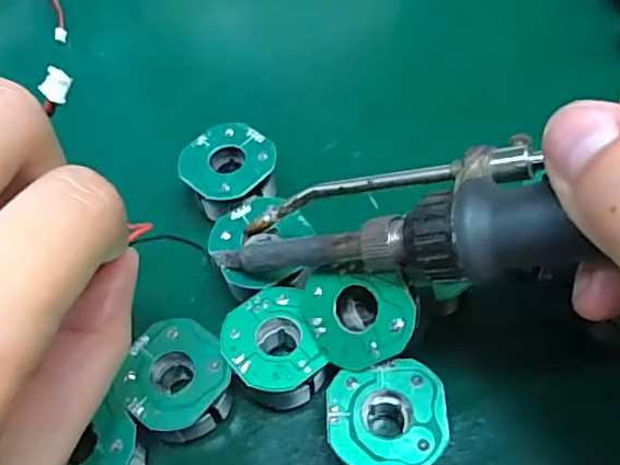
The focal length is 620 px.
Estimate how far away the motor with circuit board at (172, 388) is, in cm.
17.9
